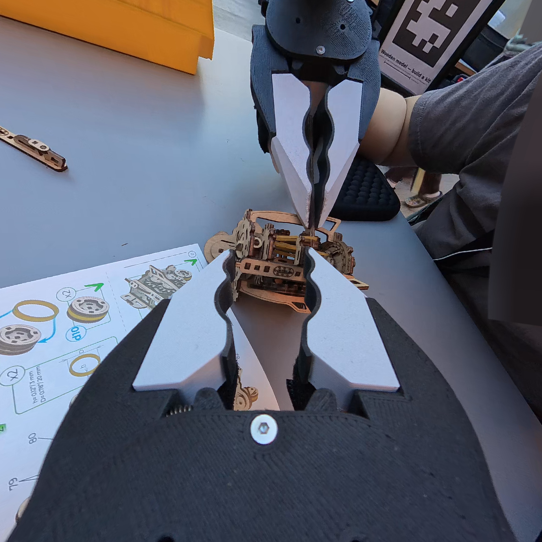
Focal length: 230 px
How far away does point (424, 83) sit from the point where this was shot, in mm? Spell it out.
seven hundred sixteen millimetres
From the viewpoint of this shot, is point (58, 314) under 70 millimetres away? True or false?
false
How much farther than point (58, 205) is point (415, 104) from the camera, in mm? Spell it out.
one hundred fifty-seven millimetres
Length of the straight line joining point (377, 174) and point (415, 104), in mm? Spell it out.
one hundred three millimetres
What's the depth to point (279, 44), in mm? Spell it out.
one hundred forty-seven millimetres
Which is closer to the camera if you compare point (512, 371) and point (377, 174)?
point (512, 371)
